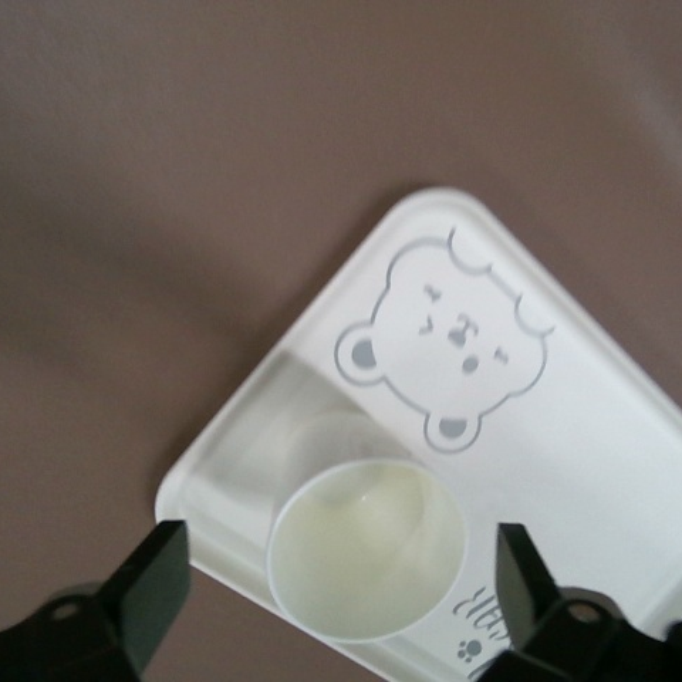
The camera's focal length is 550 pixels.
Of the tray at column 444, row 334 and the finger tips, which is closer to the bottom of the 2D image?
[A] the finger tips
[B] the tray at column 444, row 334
[A]
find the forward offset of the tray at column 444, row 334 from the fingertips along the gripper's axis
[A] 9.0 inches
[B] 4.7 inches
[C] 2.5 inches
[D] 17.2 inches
[B]
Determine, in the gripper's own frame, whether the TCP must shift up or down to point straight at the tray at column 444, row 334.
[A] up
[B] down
[A]
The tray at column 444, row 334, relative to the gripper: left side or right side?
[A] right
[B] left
[A]
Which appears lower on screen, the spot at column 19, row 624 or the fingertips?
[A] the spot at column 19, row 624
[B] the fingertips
[A]
